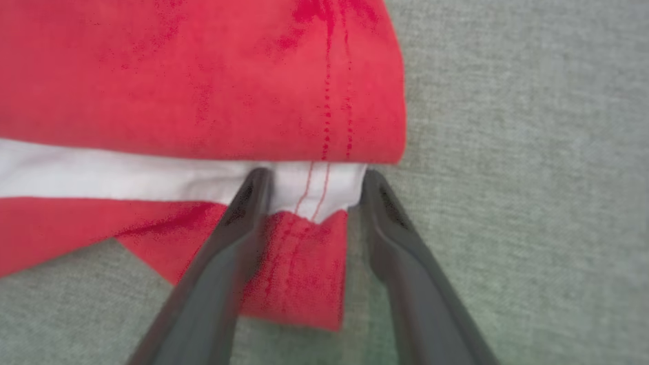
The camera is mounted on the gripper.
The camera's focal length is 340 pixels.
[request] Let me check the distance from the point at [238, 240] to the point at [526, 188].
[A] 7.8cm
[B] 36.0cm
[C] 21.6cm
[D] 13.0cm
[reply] [A]
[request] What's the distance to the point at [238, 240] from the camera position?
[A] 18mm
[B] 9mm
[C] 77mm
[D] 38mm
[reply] [C]
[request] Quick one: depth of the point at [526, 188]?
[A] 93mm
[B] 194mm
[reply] [A]
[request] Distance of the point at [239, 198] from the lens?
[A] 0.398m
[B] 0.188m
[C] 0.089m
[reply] [C]
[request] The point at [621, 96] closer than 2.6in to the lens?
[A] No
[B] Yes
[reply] [A]
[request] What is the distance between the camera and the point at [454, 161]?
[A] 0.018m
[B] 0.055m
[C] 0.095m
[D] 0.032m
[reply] [C]
